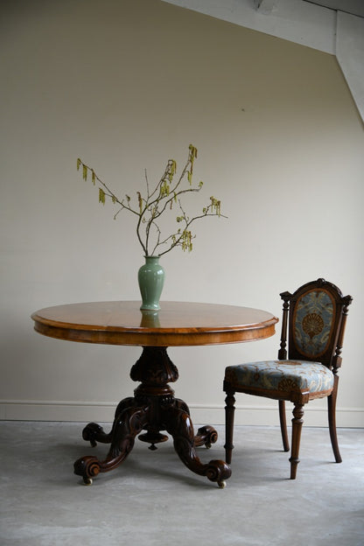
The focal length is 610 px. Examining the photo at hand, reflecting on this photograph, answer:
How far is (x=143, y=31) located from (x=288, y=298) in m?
2.00

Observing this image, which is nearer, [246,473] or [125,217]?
[246,473]

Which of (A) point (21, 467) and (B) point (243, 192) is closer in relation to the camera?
(A) point (21, 467)

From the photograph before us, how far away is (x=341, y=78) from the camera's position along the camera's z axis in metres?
4.04

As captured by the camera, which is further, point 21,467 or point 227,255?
point 227,255

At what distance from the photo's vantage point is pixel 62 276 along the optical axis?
397 centimetres

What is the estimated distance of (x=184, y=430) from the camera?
9.80 feet

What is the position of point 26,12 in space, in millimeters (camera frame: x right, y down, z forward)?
(-1003, -1681, 3947)

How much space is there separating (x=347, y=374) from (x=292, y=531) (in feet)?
6.13

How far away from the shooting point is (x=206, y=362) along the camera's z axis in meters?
4.02

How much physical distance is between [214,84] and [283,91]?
0.46m

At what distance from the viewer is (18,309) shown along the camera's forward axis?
3951 millimetres

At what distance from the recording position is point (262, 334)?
2.79 metres

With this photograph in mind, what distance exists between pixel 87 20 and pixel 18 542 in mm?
3167

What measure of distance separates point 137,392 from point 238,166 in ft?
5.55

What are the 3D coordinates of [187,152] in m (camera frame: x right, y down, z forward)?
(0.04, -0.79, 3.99)

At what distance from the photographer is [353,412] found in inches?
158

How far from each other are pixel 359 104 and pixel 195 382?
2.12 meters

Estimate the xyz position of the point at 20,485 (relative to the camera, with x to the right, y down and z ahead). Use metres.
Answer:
(-0.73, 0.96, 2.77)

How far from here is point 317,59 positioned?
13.3 ft

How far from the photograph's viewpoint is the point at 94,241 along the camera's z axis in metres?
3.97
